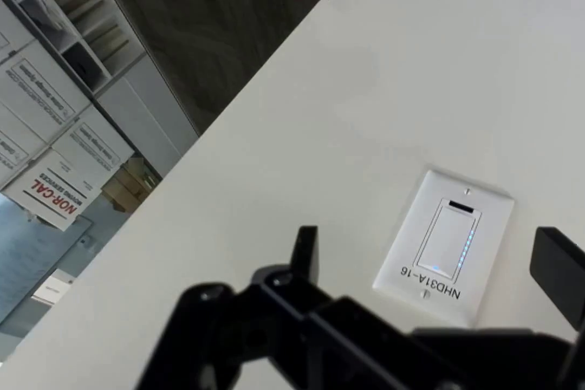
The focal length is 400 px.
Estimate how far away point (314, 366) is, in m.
0.098
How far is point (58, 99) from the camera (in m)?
1.876
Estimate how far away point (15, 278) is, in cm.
175.7
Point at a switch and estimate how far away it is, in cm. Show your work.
Pixel: (445, 245)
Edge pixels: (428, 230), (469, 247)
Size in the image = √((469 − 428)² + (247 − 230)²) = 44 px
Actual size ≈ 3.4 cm
Depth = focal length × actual size ÷ size in the image = 400 × 3.4 ÷ 44 = 30.9 cm
